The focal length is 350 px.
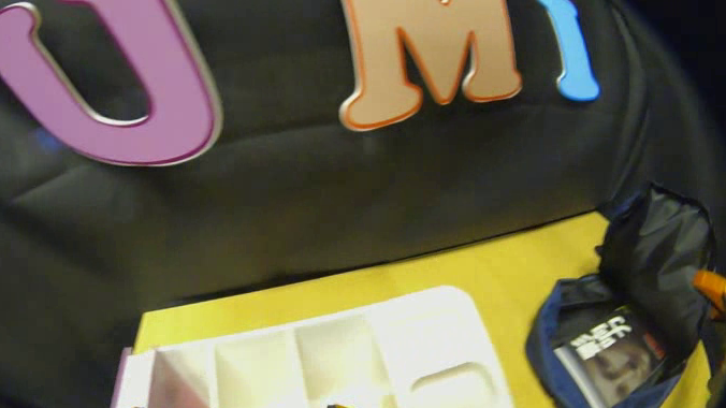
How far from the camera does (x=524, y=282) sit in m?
0.580

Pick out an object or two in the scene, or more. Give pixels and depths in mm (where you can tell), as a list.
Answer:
- white bookshelf (450, 352): 307 mm
- dark-covered book (609, 359)
- yellow wooden table (546, 266)
- blue schoolbag (551, 384)

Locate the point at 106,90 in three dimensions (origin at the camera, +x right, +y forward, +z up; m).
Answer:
(-0.250, 0.277, 0.157)

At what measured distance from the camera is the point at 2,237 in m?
0.282

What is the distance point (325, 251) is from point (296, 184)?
15.6cm

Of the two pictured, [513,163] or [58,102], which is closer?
[58,102]

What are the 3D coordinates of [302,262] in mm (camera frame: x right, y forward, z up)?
(-100, 558, -110)

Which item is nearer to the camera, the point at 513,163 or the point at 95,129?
the point at 95,129

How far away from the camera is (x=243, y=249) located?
0.500 metres

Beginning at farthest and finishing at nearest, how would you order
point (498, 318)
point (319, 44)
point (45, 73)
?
1. point (498, 318)
2. point (319, 44)
3. point (45, 73)

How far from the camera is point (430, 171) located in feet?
1.733

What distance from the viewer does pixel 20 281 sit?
304mm

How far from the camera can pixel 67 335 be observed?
37.4 centimetres

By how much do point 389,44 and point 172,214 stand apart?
15.21 inches

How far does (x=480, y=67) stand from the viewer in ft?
1.462

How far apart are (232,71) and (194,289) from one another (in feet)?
1.292

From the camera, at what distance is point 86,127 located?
0.955ft

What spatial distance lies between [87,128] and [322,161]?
302 mm
